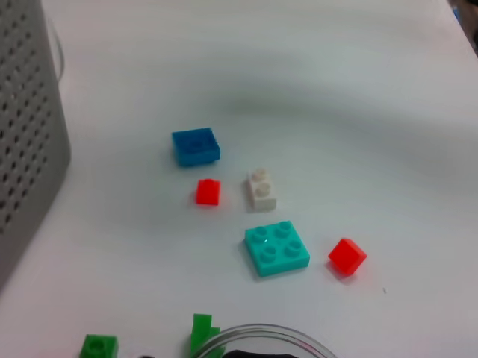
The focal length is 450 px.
### If objects are stored in an array ordered by image column, with index 0 at the left, which gets index 0: the bright red block at (347, 256) or the small white block at (263, 192)?
[A] the small white block
[B] the bright red block
A

### If this photo were rotated 90 degrees clockwise, would the small white block at (263, 192) be below or above the bright red block at (347, 256)?
[A] below
[B] above
B

### Counting pixel rows from the top of the image, which of the small white block at (263, 192) or the bright red block at (347, 256) has the lower row index?
[A] the bright red block
[B] the small white block
B

